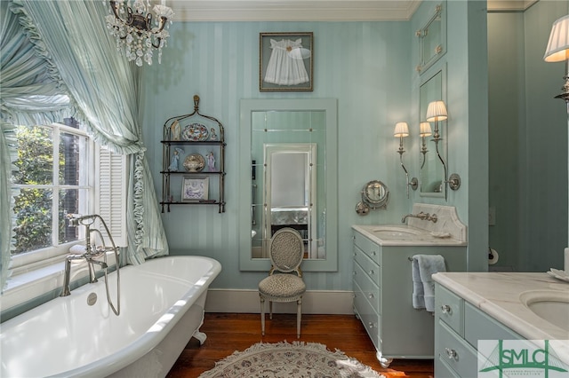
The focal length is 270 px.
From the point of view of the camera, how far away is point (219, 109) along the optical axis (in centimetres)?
283

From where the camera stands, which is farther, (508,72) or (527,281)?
(508,72)

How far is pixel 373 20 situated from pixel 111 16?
2397mm

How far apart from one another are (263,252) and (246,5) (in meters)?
2.52

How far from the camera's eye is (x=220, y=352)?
2.11 metres

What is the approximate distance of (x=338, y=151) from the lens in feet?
9.22

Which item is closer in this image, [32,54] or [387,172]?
[32,54]

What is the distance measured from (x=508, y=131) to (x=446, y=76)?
0.71 meters

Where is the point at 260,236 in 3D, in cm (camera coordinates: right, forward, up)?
(-25, 284, -50)

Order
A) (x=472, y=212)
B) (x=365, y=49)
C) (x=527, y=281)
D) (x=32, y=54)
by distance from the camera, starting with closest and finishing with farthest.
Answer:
(x=527, y=281) → (x=32, y=54) → (x=472, y=212) → (x=365, y=49)

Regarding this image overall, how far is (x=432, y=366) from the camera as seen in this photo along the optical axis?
195 cm

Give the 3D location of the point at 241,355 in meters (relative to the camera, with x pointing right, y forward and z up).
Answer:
(-0.33, 2.07, -1.27)

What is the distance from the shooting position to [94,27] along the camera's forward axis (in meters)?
1.84

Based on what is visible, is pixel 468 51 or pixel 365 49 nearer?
pixel 468 51

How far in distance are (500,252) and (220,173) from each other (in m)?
2.56

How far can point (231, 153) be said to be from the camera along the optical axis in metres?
2.82

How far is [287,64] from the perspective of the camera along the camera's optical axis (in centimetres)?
280

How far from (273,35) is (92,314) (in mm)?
2855

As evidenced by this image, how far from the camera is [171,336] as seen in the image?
1.57m

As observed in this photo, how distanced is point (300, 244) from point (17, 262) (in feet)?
6.76

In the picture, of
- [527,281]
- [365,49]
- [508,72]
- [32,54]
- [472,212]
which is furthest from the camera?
[365,49]

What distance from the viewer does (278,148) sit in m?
2.81

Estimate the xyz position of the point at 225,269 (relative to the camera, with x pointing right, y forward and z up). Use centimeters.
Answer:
(-62, 283, -84)
